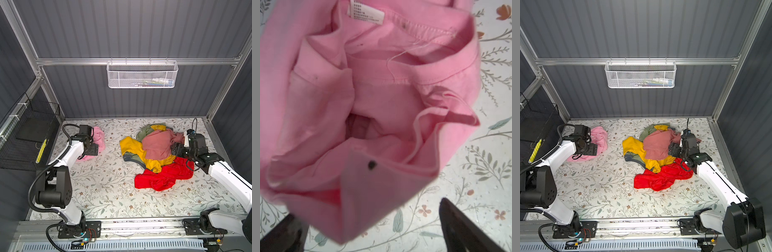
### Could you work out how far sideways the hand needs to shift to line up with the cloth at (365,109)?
left: 0.009 meters

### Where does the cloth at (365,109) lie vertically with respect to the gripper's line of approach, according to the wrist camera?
up: 0.031 meters

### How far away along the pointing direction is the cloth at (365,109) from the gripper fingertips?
0.090 meters

